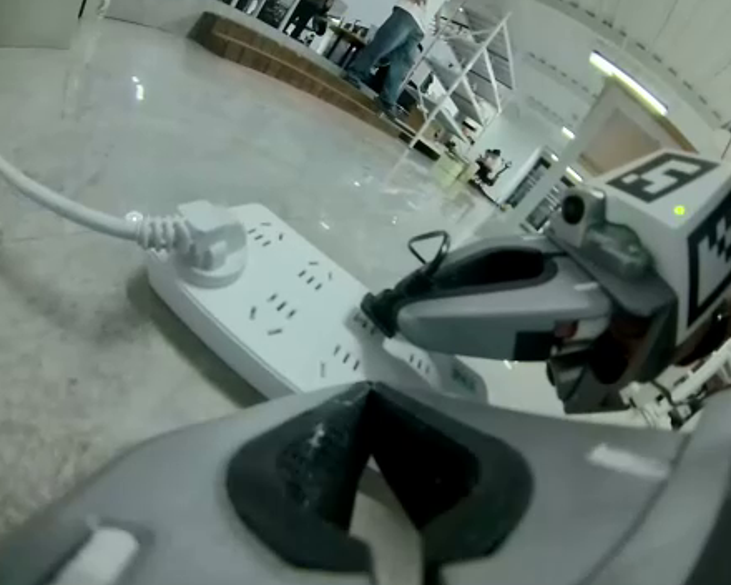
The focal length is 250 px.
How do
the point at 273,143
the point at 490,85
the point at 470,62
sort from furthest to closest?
the point at 490,85
the point at 470,62
the point at 273,143

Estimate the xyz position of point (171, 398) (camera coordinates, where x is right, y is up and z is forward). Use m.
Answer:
(-0.081, -0.047, 0.088)

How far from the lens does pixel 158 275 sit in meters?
0.10

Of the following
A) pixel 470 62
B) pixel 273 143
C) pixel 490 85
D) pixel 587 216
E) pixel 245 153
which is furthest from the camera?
pixel 490 85

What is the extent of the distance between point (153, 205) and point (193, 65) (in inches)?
28.54

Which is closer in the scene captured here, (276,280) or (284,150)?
(276,280)

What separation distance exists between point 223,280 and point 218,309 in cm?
1.5

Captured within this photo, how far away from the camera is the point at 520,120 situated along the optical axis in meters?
4.43

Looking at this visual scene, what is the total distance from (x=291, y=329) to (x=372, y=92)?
9.506 feet

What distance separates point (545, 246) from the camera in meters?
0.13

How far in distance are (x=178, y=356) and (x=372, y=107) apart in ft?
8.37

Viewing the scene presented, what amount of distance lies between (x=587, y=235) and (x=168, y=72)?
0.72 metres

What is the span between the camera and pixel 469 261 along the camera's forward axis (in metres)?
0.14

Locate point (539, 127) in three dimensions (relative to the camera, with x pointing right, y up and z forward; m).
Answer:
(4.056, 3.664, 4.333)

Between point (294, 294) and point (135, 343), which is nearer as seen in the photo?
point (135, 343)

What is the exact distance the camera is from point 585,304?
0.08 metres

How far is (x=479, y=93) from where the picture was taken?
3.04m

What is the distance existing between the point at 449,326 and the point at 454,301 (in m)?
0.01

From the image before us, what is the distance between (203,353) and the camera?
0.11 meters

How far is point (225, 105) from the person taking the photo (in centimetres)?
34.4

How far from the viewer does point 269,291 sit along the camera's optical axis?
0.417 ft

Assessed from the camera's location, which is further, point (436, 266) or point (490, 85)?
point (490, 85)

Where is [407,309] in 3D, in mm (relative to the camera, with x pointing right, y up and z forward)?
(20, -8, 115)
